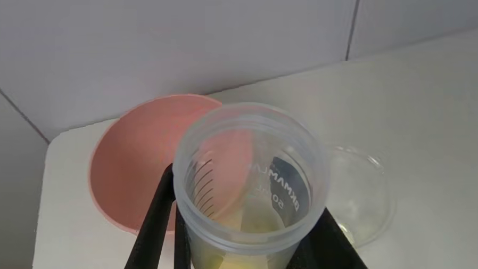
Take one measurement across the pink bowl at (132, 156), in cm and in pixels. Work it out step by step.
True span ~ 13.7 cm
Edge pixels: (101, 212), (178, 95)
Span in the image = sqrt((178 - 101)**2 + (212 - 95)**2) = 140 px
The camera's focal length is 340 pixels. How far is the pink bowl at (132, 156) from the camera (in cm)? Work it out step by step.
Distance = focal length * true span / span in the image = 340 * 13.7 / 140 = 33.3 cm
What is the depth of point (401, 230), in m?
0.317
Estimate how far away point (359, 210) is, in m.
0.335
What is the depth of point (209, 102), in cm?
33.1
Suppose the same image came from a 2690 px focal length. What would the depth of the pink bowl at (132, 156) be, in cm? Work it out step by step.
Distance = focal length * true span / span in the image = 2690 * 13.7 / 140 = 263.2 cm
